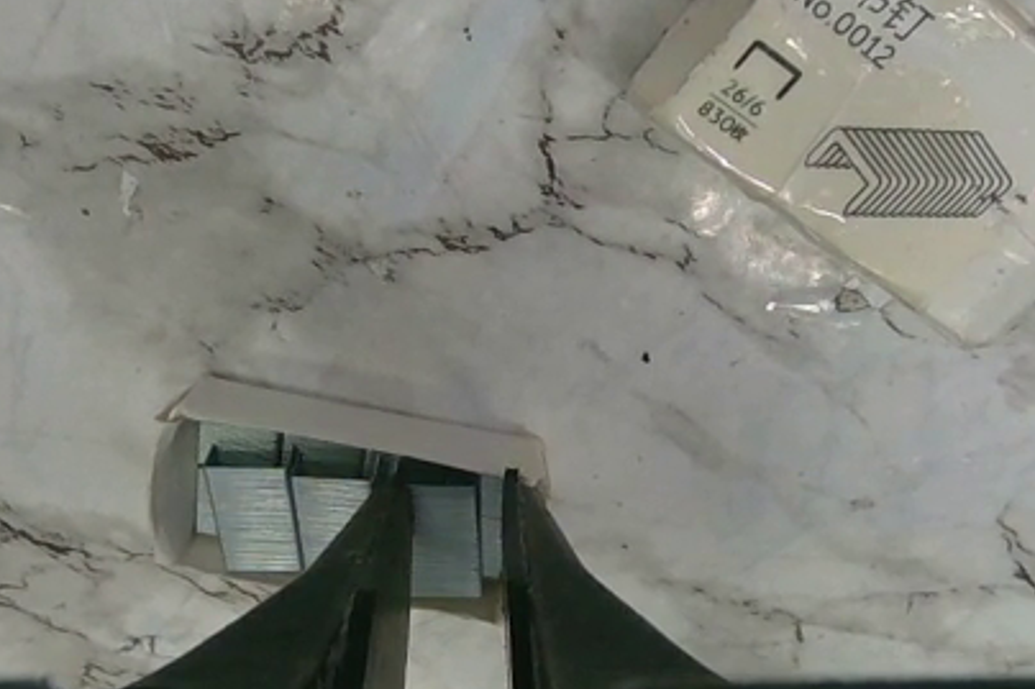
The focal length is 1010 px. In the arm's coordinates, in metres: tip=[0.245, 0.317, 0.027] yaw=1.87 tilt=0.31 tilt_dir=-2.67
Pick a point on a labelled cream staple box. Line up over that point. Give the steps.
Labelled cream staple box: at (846, 72)
Where the gripper would land: (459, 492)
Error right in the image: about 0.044 m
Error up in the image: about 0.066 m
Image right, in the arm's axes = (cos(yaw), sin(yaw)) = (cos(1.87), sin(1.87)) = (-0.295, 0.956)
Image up, in the arm's axes = (-sin(yaw), cos(yaw)) = (-0.956, -0.295)
Move = error right * image right + error up * image up = 0.044 * (-0.295, 0.956) + 0.066 * (-0.956, -0.295) = (-0.076, 0.023) m
Goal = tip + move = (0.245, 0.317) + (-0.076, 0.023) = (0.169, 0.340) m
Distance to move = sqrt((-0.076)^2 + 0.023^2) = 0.079 m
Lined up already (within 0.02 m)? 0.079 >= 0.02, so no
